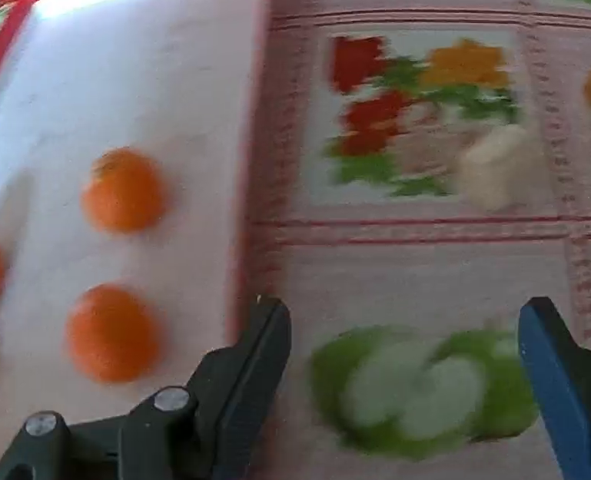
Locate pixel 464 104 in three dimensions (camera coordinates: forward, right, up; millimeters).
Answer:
(196, 75, 61)

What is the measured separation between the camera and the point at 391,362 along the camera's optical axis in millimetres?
162

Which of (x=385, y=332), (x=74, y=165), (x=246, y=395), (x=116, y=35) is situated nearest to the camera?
(x=246, y=395)

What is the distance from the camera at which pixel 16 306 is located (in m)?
0.20

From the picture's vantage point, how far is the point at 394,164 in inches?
7.53

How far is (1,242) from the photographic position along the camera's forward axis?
0.22m

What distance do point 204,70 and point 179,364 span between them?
145 millimetres

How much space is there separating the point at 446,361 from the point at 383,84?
0.13 m

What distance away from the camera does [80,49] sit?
0.26 metres

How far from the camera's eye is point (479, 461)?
14.1 cm

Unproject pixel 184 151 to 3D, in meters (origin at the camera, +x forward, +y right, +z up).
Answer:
(0.213, -0.053, 0.039)

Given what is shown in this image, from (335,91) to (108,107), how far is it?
12.4 centimetres

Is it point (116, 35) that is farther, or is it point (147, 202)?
point (116, 35)

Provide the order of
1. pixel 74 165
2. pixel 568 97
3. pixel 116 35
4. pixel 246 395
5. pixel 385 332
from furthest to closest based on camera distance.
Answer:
pixel 116 35 → pixel 74 165 → pixel 568 97 → pixel 385 332 → pixel 246 395

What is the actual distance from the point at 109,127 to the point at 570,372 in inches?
9.03

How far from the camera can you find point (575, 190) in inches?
6.69

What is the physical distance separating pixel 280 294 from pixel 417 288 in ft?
0.17

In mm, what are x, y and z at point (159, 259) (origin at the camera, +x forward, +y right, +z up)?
(194, -58, -9)

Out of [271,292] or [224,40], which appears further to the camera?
[224,40]

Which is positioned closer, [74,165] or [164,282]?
[164,282]

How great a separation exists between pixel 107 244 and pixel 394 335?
12.9 centimetres

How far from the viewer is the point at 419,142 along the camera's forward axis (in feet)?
0.63

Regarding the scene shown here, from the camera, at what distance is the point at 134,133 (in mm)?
224
